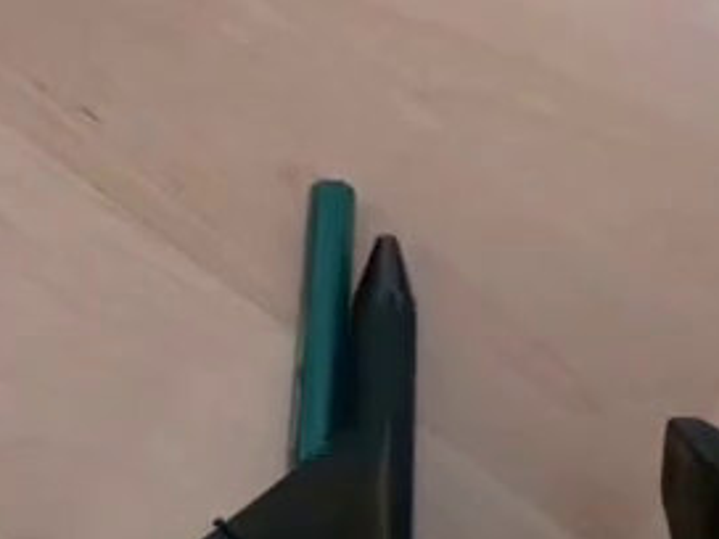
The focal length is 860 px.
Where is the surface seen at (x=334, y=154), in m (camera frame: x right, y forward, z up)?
(-0.004, 0.145, 0.019)

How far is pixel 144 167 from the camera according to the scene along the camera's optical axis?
144 millimetres

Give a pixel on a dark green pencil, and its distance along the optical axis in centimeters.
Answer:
(323, 318), 12.8 centimeters

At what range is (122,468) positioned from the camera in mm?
122

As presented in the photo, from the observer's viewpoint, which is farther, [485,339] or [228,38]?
[228,38]

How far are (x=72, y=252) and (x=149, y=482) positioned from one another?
3.9 centimetres

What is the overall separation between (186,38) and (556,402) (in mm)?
90

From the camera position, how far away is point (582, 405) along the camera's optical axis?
0.126 meters

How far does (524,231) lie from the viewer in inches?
5.47

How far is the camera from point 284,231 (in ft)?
0.455

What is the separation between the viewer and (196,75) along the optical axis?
0.152 m

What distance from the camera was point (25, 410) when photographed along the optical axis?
12.6 centimetres

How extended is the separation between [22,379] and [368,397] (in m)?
0.050

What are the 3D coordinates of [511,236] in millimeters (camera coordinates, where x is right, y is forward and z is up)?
(25, 139, 5)

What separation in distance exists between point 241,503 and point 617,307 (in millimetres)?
64

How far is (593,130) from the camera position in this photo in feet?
0.486
